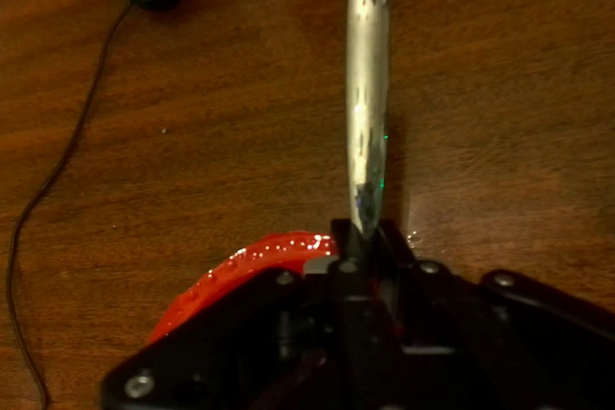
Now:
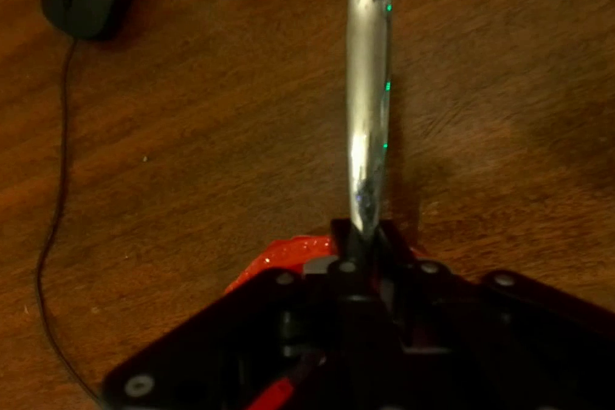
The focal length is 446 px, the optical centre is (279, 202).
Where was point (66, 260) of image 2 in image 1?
[52, 215]
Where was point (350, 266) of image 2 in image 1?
on the gripper
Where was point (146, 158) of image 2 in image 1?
[165, 130]
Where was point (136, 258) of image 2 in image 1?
[123, 229]
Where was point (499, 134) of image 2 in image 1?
[542, 184]
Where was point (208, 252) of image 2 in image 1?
[199, 240]
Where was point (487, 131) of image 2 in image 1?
[530, 179]
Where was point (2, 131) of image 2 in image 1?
[34, 75]
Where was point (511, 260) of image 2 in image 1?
hidden
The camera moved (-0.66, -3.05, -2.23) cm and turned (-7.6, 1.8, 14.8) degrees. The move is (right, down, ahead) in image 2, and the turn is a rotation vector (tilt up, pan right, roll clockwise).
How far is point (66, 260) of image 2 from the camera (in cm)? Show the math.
Match in image 1: (52, 215)
Lens distortion: small
Corrected for the turn = (52, 215) rotated by (7.6, -1.8, -14.8) degrees = (39, 216)
Parallax in y = 216 - 260 = -44 px
Pixels from centre = 216 - 202 = 14 px
Depth = (focal length × move down - pixels from centre × move ahead) / parallax = (446 × (-3.05) - 14 × (-2.23)) / (-44) = (-1360.3 - (-31.22)) / (-44) = -1329.08 / (-44) = 30.2 cm
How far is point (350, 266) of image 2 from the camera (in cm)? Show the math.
Match in image 1: it moves with the camera, so can't triangulate
Depth by eye ≈ 12.7 cm
